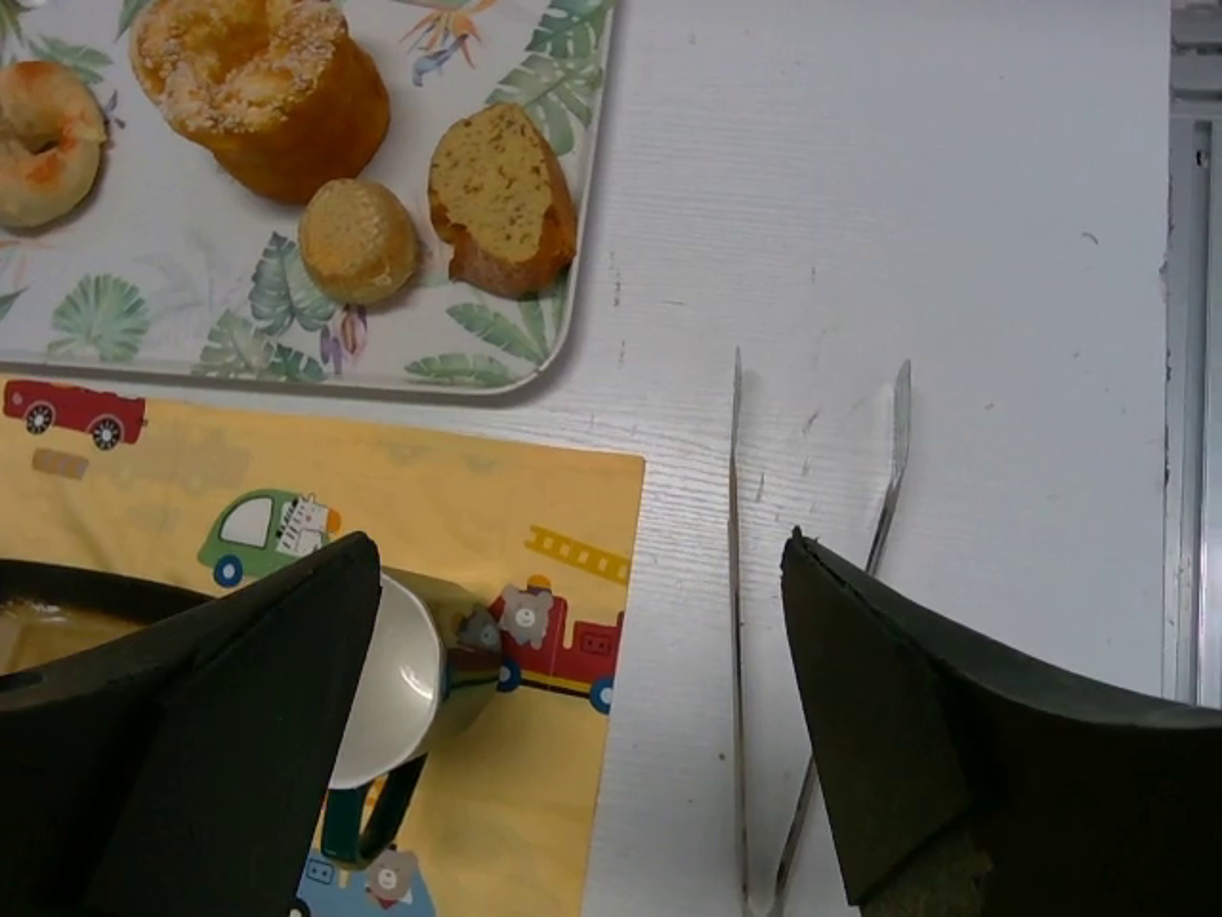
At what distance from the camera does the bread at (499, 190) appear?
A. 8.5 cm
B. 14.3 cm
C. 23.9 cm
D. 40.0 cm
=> D.
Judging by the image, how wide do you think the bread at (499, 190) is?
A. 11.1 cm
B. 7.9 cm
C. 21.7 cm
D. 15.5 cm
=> B.
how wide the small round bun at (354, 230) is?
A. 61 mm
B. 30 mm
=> A.
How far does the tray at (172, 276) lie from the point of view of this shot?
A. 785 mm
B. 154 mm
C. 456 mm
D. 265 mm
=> C.
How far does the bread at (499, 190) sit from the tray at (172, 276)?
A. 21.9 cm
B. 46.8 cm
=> A.
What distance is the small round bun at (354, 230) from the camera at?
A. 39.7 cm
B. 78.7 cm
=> A.
